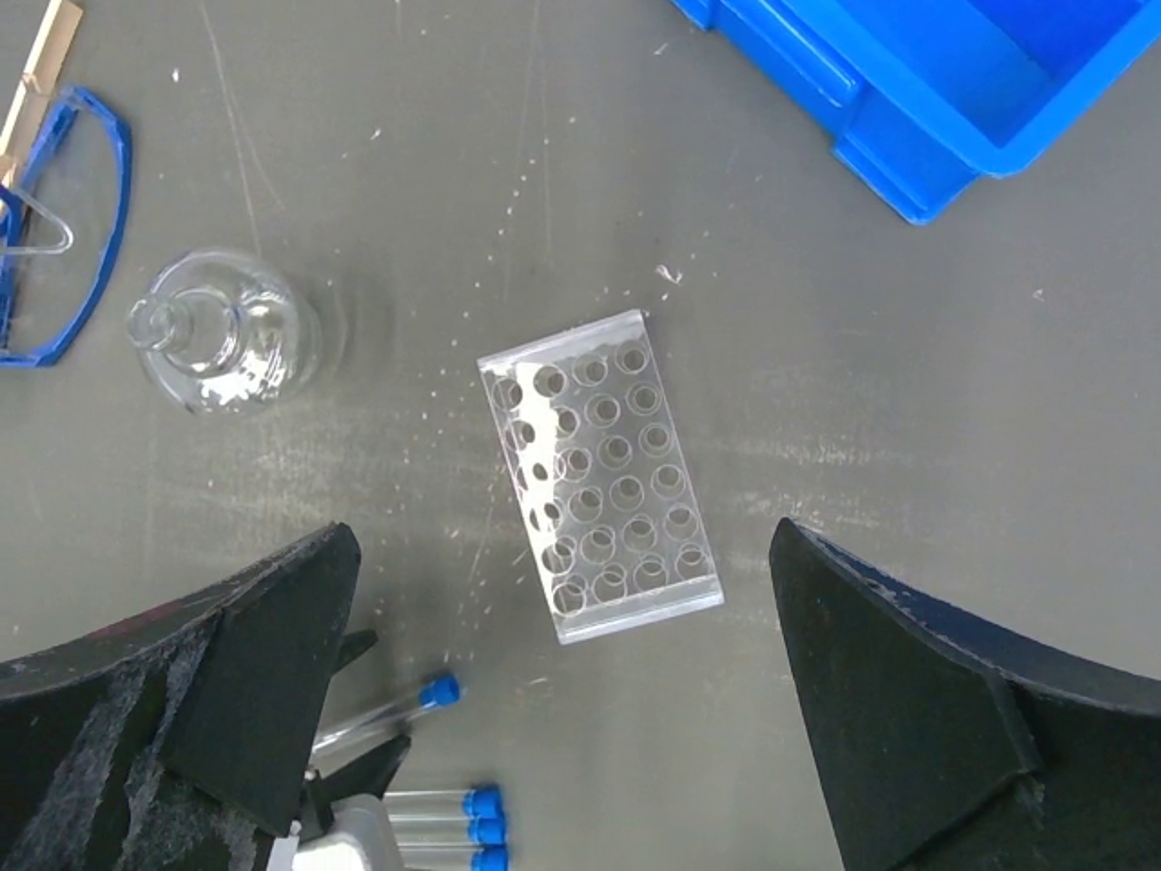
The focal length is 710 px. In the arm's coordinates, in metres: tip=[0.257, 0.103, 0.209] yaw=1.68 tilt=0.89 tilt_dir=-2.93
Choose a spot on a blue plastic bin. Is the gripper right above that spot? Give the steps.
Blue plastic bin: at (962, 55)
Where the gripper would land: (619, 489)
Gap right in the image ≈ 0.153 m
Gap up in the image ≈ 0.195 m
Image right, in the arm's axes = (cos(yaw), sin(yaw)) = (cos(1.68), sin(1.68)) = (-0.109, 0.994)
Image up, in the arm's axes = (-sin(yaw), cos(yaw)) = (-0.994, -0.109)
Move = gap right × image right + gap up × image up = 0.153 × (-0.109, 0.994) + 0.195 × (-0.994, -0.109) = (-0.211, 0.131) m
Goal = tip + move = (0.257, 0.103) + (-0.211, 0.131) = (0.046, 0.234) m
Length of the move = √((-0.211)² + 0.131²) = 0.248 m
Lined up (within 0.02 m)? 0.248 ≥ 0.02, so no
